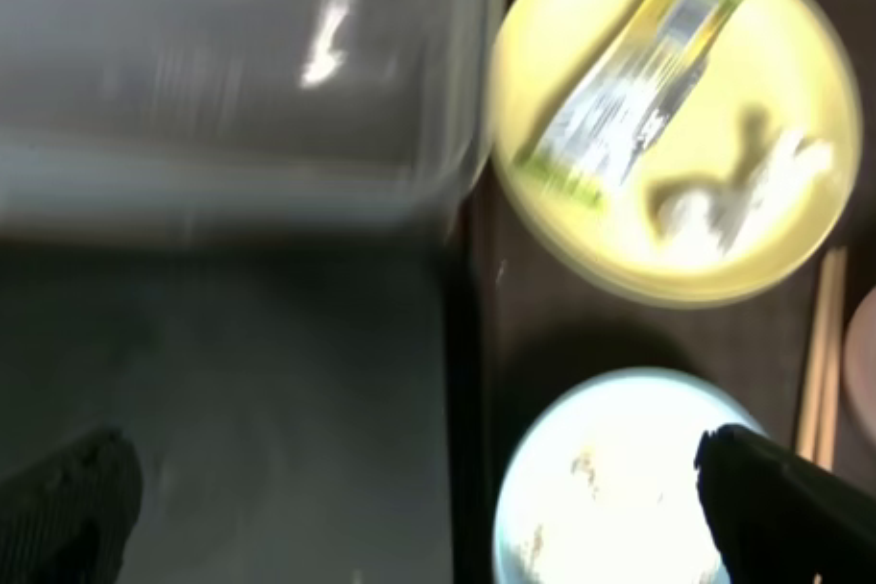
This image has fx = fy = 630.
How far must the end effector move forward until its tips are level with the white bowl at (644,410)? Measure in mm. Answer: The along-axis distance from the fingertips to the white bowl at (644,410) works out to 150 millimeters.
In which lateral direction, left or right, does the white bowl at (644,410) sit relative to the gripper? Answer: With respect to the fingers, the white bowl at (644,410) is located on the right.
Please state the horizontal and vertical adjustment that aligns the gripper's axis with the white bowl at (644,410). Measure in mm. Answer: The sideways and vertical offset from the gripper's axis to the white bowl at (644,410) is 104 millimeters right and 123 millimeters down.
